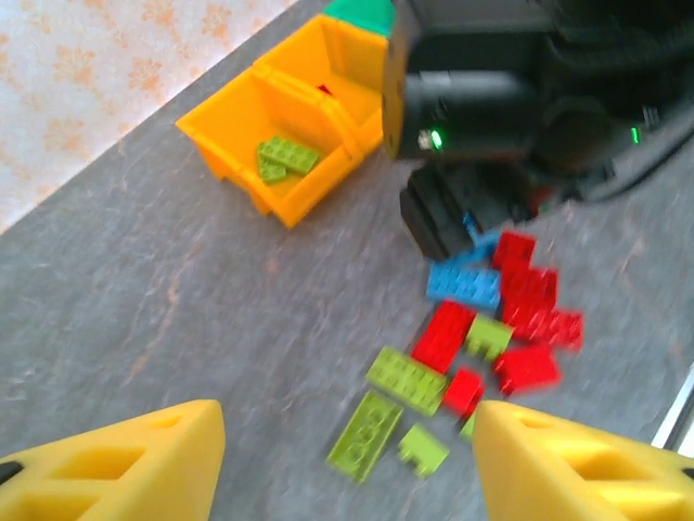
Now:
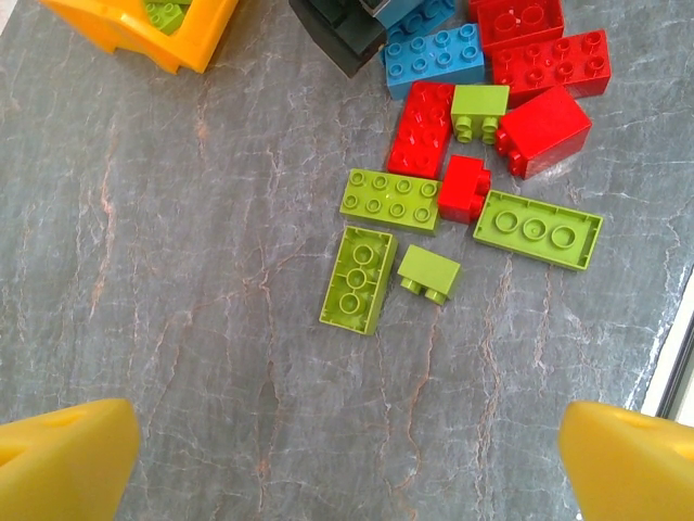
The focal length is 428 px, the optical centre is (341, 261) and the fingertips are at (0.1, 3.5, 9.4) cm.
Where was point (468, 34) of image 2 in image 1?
[493, 278]
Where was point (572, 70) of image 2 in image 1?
[557, 333]
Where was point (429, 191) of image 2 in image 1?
[438, 385]
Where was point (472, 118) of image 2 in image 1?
[482, 341]
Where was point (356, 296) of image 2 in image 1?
[361, 449]
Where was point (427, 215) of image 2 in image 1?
[431, 402]
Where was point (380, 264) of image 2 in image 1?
[385, 428]
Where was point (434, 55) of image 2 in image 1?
[466, 284]
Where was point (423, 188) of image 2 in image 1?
[433, 380]
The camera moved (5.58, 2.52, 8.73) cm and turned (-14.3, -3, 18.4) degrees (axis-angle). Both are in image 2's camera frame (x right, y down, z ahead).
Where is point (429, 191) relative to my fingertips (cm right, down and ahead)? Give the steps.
Same point in image 1: (438, 385)
Lens distortion: small
Corrected for the turn = (438, 385) rotated by (14.3, 3, -18.4) degrees = (475, 238)
Shift in y = 238 - 191 = 47 px
Pixels from centre = 238 - 261 = -23 px
Depth = (focal length * move down - pixels from centre * move ahead) / shift = (428 * 2.52 - (-23) * 8.73) / 47 = (1078.56 - (-200.79)) / 47 = 1279.35 / 47 = 27.2 cm
Right of the camera = (x - centre x) * depth / focal length = (429 - 341) * 27.2 / 428 = 5.6 cm
Down from the camera = (y - centre y) * depth / focal length = (191 - 261) * 27.2 / 428 = -4.4 cm
Offset = (right, down, depth) - fingertips = (5.6, -4.4, 27.2) - (0.1, 3.5, 9.4) = (5.5, -7.9, 17.8) cm
Between the fingers? no
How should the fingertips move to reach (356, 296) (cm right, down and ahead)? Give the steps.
Same point in image 1: (361, 449)
Lens distortion: small
Corrected for the turn = (361, 449) rotated by (14.3, 3, -18.4) degrees = (420, 316)
Shift in x = 420 - 356 = 64 px
Pixels from centre = 420 - 341 = 79 px
Depth = (focal length * move right - pixels from centre * move ahead) / shift = (428 * 5.58 - 79 * 8.73) / 64 = (2388.24 - 689.67) / 64 = 1698.57 / 64 = 26.5 cm
Right of the camera = (x - centre x) * depth / focal length = (356 - 341) * 26.5 / 428 = 0.9 cm
Down from the camera = (y - centre y) * depth / focal length = (296 - 261) * 26.5 / 428 = 2.2 cm
Offset = (right, down, depth) - fingertips = (0.9, 2.2, 26.5) - (0.1, 3.5, 9.4) = (0.8, -1.3, 17.1) cm
Between the fingers? no
